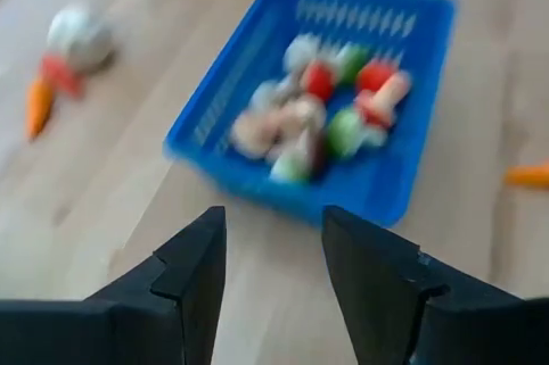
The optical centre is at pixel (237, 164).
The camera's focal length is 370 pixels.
Using camera axes x right, y down, z forward, what displacement in centimetres would take the gripper's fingertips to the orange carrot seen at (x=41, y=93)?
Answer: (-15.8, -7.2, 16.8)
vector from the fingertips to the white garlic-like bulb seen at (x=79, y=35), camera axes (x right, y down, z forward), in centimetres?
Answer: (-12.8, -11.5, 16.4)
